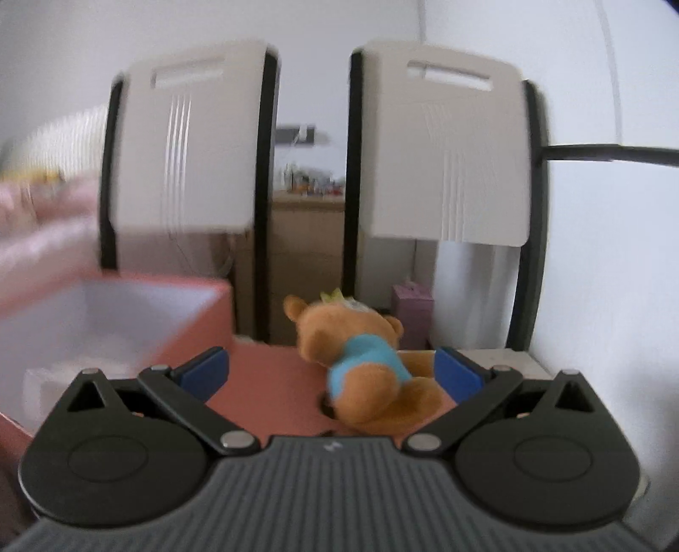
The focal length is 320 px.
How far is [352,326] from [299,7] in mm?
1482

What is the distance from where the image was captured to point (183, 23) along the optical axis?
1.052 meters

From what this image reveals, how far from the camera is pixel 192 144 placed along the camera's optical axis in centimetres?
44.9

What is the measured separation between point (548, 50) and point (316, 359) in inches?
24.84

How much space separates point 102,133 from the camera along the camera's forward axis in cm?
110.2

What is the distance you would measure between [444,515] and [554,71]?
629 millimetres

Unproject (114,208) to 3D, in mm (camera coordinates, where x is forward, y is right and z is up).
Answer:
(470, -395, 122)

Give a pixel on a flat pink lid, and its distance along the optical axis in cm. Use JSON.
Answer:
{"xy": [276, 397], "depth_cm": 31.6}

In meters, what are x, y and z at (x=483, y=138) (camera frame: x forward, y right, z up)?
(0.432, 0.245, 0.219)

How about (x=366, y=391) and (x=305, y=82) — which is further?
(x=305, y=82)

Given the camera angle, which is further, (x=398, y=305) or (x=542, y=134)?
(x=398, y=305)

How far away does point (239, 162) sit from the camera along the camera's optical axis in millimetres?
453

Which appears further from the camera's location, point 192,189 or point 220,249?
point 220,249

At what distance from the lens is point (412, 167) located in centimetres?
44.5

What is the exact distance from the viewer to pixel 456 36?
746 millimetres

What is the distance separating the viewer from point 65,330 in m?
0.381

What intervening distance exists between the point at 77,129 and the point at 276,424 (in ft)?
5.690

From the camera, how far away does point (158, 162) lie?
0.455 meters

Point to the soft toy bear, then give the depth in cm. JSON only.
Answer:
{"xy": [366, 368], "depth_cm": 23.7}
